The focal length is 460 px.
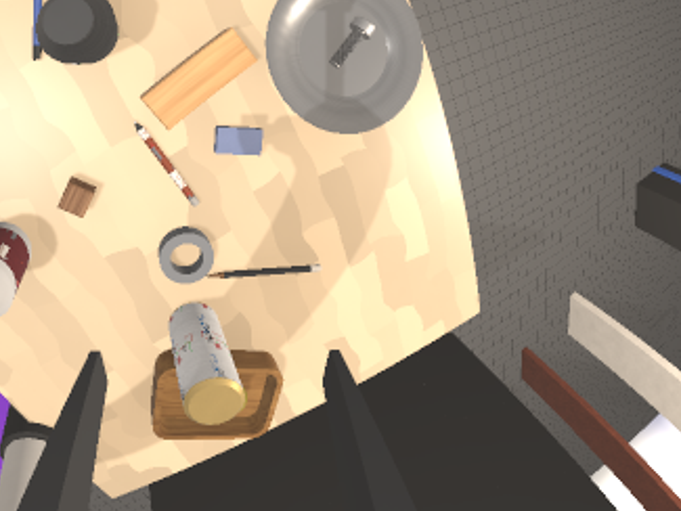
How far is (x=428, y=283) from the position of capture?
1.911 feet

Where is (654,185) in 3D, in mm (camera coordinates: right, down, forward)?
(1734, -389, 2128)

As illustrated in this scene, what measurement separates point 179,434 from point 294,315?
19.4 cm

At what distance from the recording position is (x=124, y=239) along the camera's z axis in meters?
0.401

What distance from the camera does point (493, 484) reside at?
0.563 metres

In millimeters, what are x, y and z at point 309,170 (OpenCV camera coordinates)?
(-30, -84, 454)

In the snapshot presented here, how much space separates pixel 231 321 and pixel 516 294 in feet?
6.040

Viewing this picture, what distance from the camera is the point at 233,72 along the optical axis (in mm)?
356

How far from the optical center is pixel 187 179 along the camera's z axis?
40.5 cm

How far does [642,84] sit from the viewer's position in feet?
6.378

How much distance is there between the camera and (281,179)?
1.461ft

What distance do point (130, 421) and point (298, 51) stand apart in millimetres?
452

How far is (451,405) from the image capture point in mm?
695
